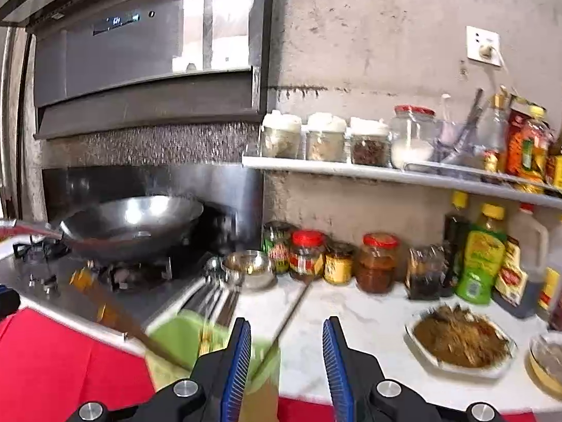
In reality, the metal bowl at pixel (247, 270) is 10.7 cm wide.
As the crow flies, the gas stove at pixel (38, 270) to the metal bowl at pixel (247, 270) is 61.0 cm.
